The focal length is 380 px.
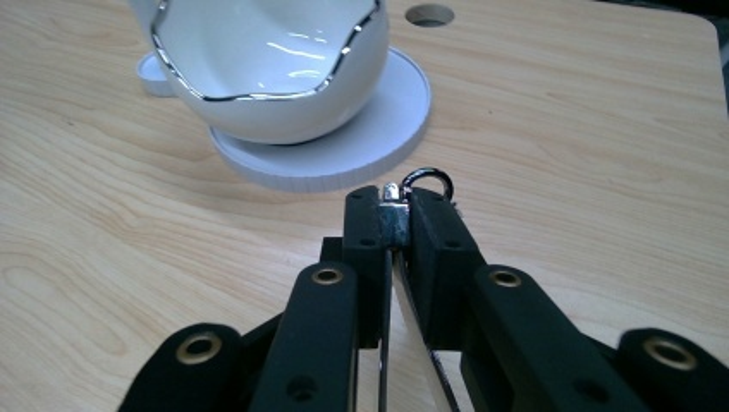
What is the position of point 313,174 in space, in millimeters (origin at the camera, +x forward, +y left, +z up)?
(234, 31, 20)

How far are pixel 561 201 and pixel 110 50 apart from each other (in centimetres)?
42.7

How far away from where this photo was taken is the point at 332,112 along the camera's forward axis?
8.25 inches

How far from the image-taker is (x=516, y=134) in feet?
0.875

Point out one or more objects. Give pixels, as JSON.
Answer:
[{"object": "ring", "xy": [404, 206]}]

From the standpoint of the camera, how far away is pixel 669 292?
19.2 centimetres

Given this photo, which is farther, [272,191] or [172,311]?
[272,191]

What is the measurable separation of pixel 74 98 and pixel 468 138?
335mm

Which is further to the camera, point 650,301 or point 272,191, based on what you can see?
point 272,191

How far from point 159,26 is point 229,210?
11.3 cm

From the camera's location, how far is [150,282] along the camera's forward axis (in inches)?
8.29

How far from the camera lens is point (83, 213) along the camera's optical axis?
0.800ft

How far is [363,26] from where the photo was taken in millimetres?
191

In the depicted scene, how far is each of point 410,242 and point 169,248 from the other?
0.179m

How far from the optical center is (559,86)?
29.7 cm

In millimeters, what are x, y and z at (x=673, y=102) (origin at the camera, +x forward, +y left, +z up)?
(279, -233, 78)

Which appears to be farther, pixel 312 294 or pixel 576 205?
pixel 576 205

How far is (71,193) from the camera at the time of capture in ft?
0.839
